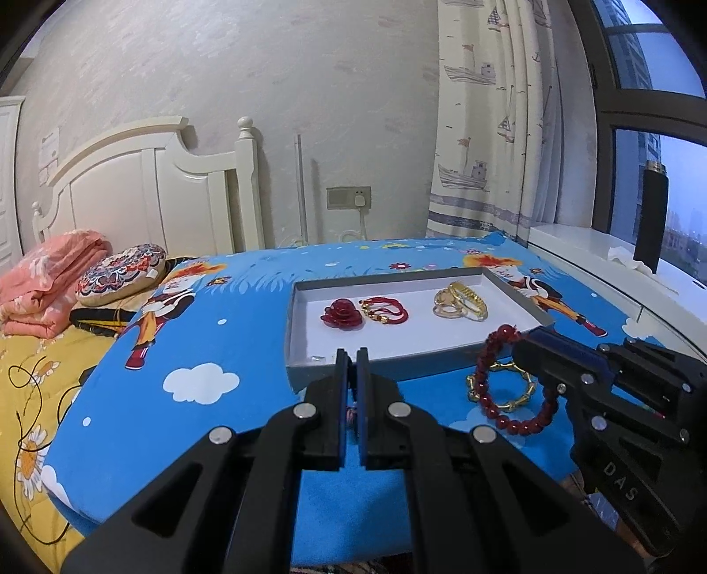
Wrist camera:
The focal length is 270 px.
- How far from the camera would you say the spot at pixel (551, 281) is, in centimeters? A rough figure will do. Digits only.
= 42
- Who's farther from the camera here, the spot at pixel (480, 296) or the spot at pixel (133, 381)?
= spot at pixel (480, 296)
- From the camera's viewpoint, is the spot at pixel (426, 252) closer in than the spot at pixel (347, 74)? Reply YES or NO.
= YES.
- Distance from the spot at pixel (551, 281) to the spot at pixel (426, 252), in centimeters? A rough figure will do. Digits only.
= 27
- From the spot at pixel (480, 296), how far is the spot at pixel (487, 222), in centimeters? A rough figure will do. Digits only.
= 53
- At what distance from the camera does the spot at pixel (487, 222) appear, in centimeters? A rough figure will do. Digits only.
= 78
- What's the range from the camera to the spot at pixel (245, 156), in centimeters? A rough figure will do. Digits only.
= 85
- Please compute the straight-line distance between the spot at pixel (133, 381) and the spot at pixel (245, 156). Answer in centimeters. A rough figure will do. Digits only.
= 88
